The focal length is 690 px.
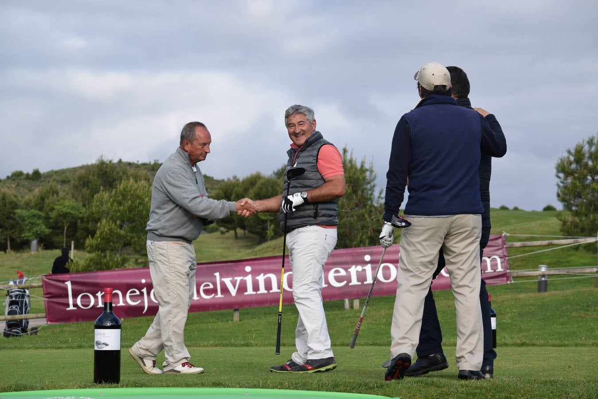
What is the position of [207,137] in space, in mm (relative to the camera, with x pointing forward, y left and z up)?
(6012, 803, 544)

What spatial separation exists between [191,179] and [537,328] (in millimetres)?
8568

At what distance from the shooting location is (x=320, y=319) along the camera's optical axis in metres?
5.57

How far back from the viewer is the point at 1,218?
179 ft

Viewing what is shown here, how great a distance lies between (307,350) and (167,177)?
1873mm

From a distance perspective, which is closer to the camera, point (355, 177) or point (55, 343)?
point (55, 343)

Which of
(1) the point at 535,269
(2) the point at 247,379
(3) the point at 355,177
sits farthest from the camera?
(1) the point at 535,269

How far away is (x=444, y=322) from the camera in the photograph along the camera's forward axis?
13562mm

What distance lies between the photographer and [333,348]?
9.69 m

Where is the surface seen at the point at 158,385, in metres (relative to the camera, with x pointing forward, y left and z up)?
(4.42, 0.90, -1.19)

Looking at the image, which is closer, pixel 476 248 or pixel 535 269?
pixel 476 248

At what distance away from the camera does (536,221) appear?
42469 millimetres

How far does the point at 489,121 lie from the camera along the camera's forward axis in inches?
203

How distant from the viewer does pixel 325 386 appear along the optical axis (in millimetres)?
4203

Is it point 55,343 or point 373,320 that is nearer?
point 55,343

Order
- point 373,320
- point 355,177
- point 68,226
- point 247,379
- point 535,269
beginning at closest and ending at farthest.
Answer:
point 247,379
point 373,320
point 355,177
point 535,269
point 68,226

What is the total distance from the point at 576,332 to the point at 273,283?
6.11m

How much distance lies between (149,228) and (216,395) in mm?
2259

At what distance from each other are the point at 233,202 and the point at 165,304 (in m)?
1.06

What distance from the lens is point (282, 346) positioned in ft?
33.3

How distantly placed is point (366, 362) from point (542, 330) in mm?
6391

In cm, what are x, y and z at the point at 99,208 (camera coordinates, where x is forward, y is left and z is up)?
(2492, 722, -31)

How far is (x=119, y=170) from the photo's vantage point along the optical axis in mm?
69438
